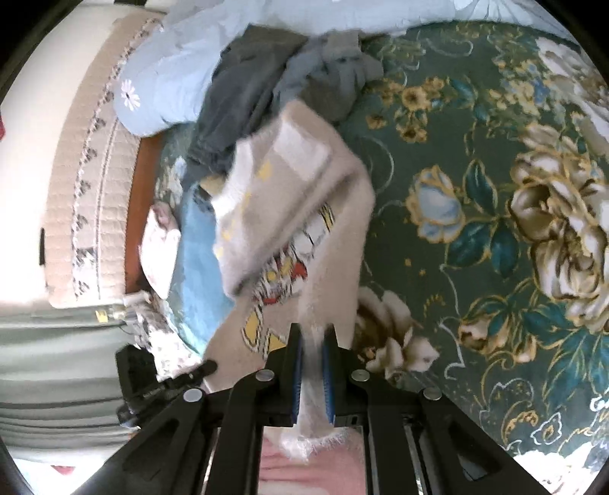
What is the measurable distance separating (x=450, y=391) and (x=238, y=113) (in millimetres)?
529

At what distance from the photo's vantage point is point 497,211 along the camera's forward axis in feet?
0.599

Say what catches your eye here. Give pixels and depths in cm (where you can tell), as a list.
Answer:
- beige sweater (334, 229)
- pale blue daisy-print quilt (163, 75)
- green floral bedspread (475, 237): 20.2 cm

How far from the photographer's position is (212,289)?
0.550 m

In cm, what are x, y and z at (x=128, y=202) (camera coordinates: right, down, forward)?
(-87.8, -30.2, 84.6)

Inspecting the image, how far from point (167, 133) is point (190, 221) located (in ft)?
2.022

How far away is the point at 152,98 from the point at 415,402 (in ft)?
3.377

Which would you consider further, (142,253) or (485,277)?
(142,253)

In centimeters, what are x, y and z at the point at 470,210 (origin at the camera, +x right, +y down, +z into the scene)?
(17.5, -5.9, 20.4)

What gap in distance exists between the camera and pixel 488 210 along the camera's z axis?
190 millimetres

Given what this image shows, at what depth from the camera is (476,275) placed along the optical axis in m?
0.202

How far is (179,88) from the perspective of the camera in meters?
0.513

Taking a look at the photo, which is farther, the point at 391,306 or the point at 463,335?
the point at 391,306

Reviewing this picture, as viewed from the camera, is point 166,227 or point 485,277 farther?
point 166,227

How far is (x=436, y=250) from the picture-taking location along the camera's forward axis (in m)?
0.232

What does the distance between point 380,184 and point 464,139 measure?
127 millimetres

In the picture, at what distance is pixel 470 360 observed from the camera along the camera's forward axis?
20.2cm

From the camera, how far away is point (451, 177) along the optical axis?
0.215 m
